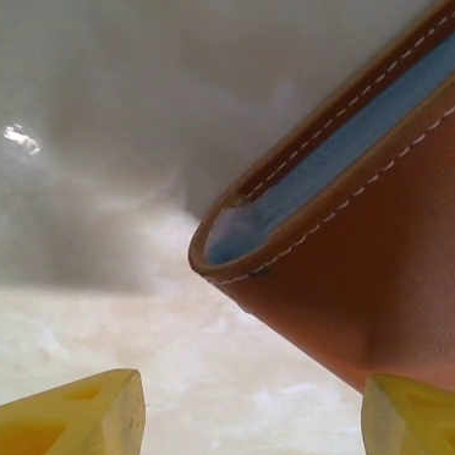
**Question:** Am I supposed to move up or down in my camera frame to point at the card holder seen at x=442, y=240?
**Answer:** up

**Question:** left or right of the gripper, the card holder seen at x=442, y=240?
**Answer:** right

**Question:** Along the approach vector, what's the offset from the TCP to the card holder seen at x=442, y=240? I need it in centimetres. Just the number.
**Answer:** 0.5

